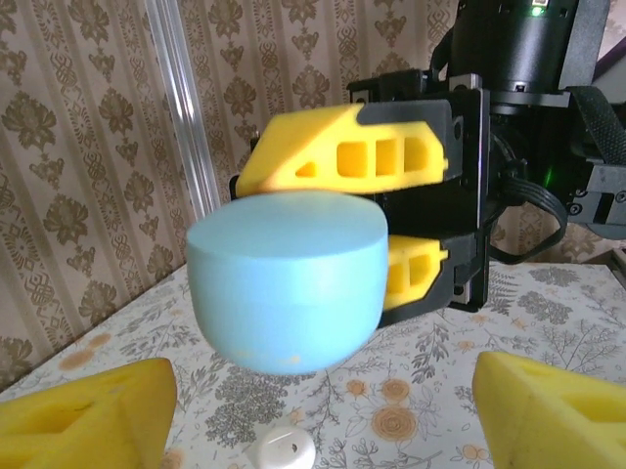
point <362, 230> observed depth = 8cm
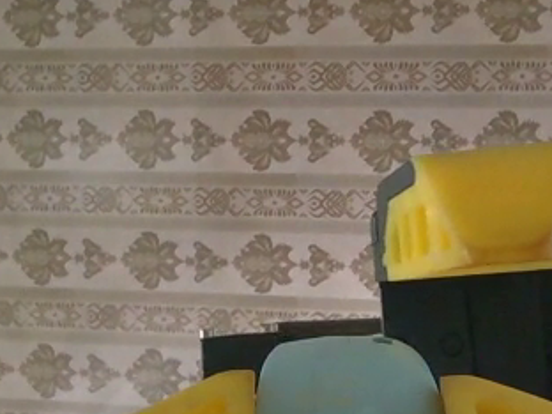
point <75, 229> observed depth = 85cm
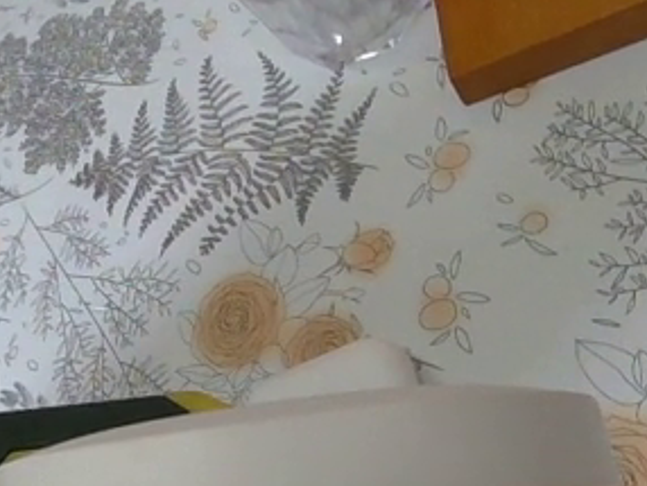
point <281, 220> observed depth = 35cm
